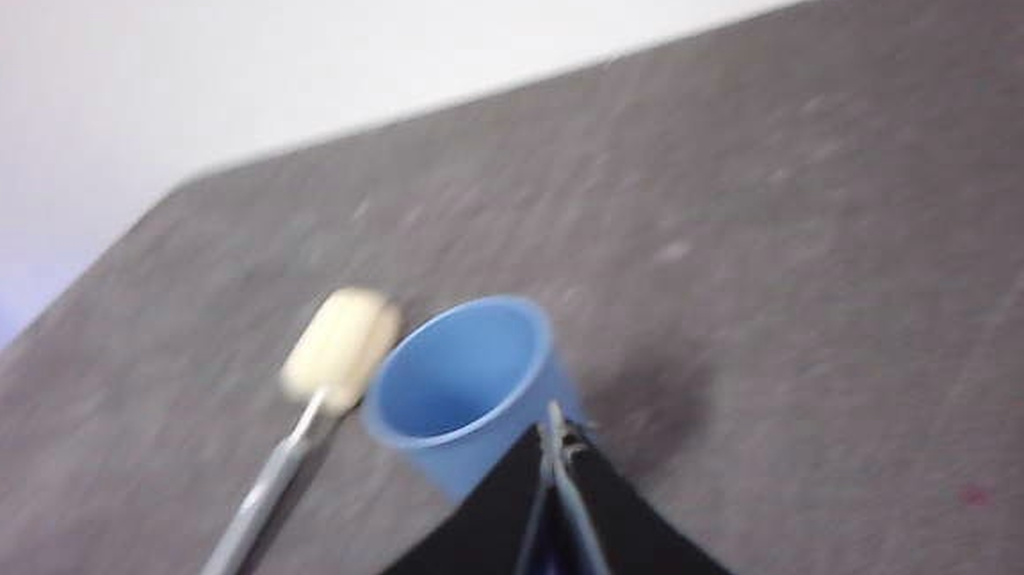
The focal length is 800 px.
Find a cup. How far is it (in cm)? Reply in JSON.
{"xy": [460, 381], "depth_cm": 38.1}
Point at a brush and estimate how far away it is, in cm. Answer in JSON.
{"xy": [317, 381], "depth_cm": 50.4}
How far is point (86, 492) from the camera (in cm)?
58.7
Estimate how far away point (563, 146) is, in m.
0.68
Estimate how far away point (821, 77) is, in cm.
58.9
